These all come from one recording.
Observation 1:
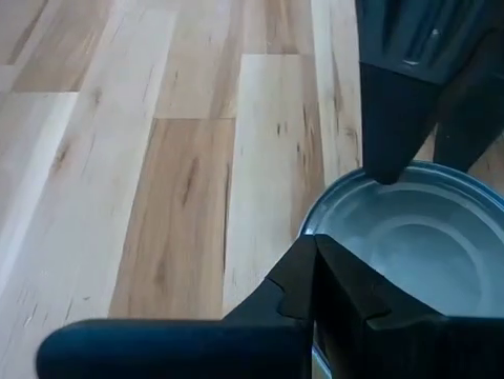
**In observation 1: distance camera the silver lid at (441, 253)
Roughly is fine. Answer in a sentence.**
The silver lid at (441, 253) sits about 114 mm away.

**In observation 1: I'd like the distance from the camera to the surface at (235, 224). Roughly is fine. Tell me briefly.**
About 151 mm.

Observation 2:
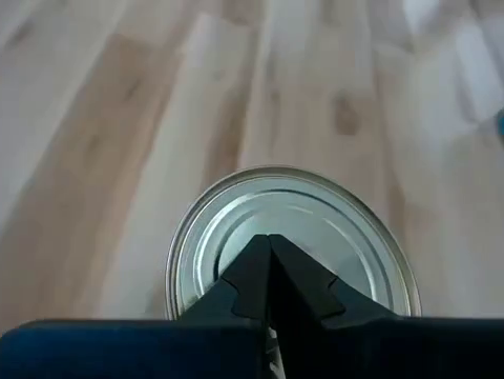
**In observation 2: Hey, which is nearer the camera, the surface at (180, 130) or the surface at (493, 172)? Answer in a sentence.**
The closer one is the surface at (180, 130).

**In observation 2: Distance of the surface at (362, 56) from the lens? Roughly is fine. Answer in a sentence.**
The depth is 258 mm.

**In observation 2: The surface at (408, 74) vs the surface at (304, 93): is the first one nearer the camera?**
Nope

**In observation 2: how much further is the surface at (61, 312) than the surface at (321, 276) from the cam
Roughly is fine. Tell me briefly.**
43 mm more distance.

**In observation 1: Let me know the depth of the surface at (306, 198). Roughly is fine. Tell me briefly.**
155 mm, roughly.

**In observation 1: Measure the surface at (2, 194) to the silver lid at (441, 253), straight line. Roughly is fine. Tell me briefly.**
About 190 mm apart.

